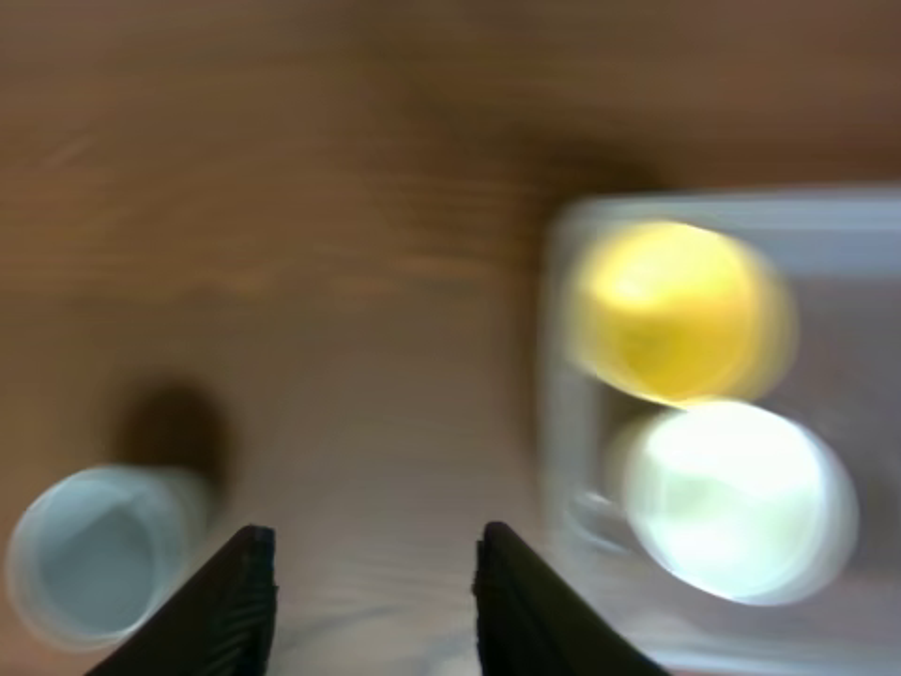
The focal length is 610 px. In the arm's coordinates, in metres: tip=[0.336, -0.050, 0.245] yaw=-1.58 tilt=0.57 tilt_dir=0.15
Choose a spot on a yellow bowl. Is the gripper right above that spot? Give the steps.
Yellow bowl: at (680, 322)
Where the gripper would land: (405, 443)
Gap right in the image: about 0.130 m
Gap up in the image: about 0.061 m
Image right, in the arm's axes = (cos(yaw), sin(yaw)) = (cos(-1.58), sin(-1.58)) = (-0.009, -1.000)
Image up, in the arm's axes = (-sin(yaw), cos(yaw)) = (1.000, -0.009)
Move = gap right * image right + gap up * image up = 0.130 * (-0.009, -1.000) + 0.061 * (1.000, -0.009) = (0.060, -0.131) m
New position = tip + move = (0.336, -0.050) + (0.060, -0.131) = (0.396, -0.181) m
Distance to move = sqrt(0.060^2 + (-0.131)^2) = 0.144 m
Lined up (within 0.02 m)? 0.144 >= 0.02, so no
